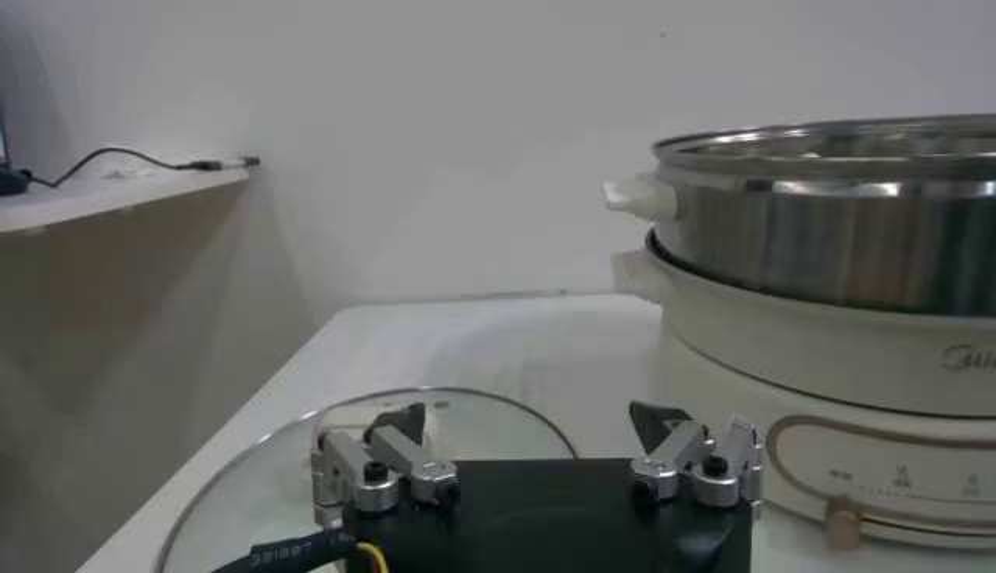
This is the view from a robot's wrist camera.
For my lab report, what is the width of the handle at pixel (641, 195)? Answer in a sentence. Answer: Side to side, the width of the handle at pixel (641, 195) is about 48 mm.
